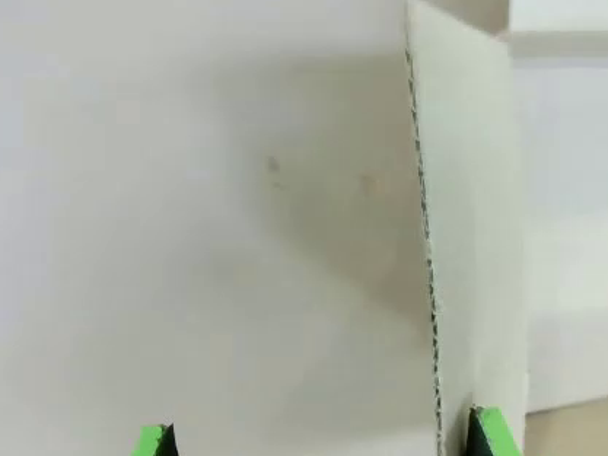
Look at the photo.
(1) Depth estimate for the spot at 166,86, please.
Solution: 31.2 cm.
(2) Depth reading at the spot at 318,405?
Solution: 34.7 cm.
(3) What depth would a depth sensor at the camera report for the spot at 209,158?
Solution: 31.9 cm.
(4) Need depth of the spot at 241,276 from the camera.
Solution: 33.1 cm.
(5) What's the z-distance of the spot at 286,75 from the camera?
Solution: 31.0 cm.
